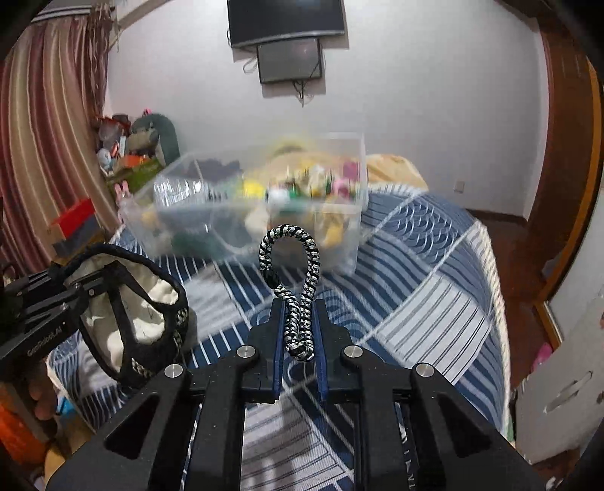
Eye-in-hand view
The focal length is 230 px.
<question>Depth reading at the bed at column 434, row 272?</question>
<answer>Maybe 17.4 cm.</answer>
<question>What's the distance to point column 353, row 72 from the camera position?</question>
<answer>Depth: 112.3 cm.</answer>
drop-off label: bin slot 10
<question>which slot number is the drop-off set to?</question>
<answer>slot 10</answer>
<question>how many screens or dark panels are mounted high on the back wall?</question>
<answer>two</answer>
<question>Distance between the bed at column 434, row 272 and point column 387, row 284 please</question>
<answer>It comes to 4.5 cm.</answer>
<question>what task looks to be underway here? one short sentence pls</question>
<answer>A gripper is holding a looped cord while another one holds a dark bag open beside it.</answer>
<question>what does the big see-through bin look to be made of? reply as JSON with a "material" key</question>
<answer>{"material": "plastic"}</answer>
